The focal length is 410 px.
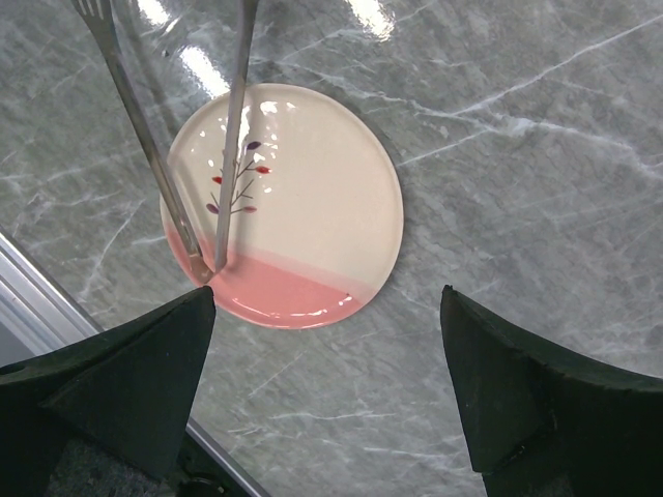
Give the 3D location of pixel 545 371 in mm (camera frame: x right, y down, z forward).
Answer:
(38, 23, 75)

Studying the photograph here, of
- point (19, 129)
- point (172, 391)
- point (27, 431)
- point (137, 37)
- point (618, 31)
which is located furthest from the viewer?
point (19, 129)

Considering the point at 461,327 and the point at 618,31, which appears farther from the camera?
the point at 618,31

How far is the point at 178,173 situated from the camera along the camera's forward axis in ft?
1.140

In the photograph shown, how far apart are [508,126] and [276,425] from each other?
36.4cm

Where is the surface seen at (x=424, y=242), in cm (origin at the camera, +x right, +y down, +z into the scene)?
(7.1, -0.3, 34.1)

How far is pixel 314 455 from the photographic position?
438 mm

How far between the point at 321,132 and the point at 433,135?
8.6cm

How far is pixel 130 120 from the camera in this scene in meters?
0.349

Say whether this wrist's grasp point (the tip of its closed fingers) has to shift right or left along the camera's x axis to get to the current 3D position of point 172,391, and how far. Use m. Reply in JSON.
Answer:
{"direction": "left", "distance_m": 0.041}

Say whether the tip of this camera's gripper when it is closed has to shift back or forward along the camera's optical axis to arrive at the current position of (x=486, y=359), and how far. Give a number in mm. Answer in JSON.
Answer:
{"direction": "back", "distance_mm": 49}

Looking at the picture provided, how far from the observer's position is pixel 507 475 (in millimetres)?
89

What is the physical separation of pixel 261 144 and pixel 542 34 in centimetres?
21.9

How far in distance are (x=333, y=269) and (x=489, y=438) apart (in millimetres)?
259

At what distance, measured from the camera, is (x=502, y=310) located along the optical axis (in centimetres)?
34.9

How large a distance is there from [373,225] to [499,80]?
14.2 centimetres

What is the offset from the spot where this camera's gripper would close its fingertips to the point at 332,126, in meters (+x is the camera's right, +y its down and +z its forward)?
(0.000, -0.110, 0.164)

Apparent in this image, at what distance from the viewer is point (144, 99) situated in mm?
340

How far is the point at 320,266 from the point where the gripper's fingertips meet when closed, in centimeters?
20.5

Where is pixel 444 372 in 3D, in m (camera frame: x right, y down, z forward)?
(0.098, 0.117, 0.378)

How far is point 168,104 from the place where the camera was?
1.109 ft

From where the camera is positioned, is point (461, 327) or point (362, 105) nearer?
point (461, 327)

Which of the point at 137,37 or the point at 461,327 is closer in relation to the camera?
the point at 461,327

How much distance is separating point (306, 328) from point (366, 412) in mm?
108

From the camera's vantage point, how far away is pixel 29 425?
0.063 metres

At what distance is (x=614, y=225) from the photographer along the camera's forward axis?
312 mm

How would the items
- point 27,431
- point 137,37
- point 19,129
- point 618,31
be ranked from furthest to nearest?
point 19,129, point 137,37, point 618,31, point 27,431
